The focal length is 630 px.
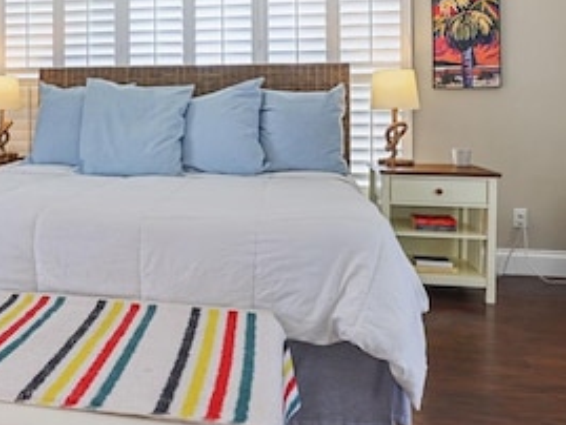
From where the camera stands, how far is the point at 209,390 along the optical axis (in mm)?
1335

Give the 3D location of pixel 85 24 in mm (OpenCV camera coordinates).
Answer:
(-1396, -1335, 4181)

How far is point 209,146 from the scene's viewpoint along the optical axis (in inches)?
128

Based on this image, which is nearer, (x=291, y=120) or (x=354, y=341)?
(x=354, y=341)

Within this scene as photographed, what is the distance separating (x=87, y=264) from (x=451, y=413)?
1332 mm

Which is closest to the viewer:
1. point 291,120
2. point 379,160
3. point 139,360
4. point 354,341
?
point 139,360

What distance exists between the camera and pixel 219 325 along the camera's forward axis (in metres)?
1.73

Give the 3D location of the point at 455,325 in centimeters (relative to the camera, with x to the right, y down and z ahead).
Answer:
(79, 53, 334)

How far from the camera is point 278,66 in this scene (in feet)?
13.0

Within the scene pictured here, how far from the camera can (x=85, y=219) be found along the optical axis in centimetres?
196

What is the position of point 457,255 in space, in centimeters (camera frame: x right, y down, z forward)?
(101, 24, 413)

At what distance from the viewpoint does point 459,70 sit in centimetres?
421

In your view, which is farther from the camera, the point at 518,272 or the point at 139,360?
the point at 518,272

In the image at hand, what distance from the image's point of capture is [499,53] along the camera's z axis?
4199 mm

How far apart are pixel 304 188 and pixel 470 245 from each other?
1.77 m

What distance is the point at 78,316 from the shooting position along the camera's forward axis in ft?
5.58

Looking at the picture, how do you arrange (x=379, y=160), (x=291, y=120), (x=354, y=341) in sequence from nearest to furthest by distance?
(x=354, y=341) → (x=291, y=120) → (x=379, y=160)

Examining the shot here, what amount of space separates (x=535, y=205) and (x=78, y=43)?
3.18 meters

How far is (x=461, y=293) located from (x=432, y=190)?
0.66m

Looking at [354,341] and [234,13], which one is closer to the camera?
[354,341]

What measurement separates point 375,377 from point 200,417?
3.25ft

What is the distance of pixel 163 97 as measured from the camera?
10.9ft

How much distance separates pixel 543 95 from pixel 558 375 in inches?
82.1
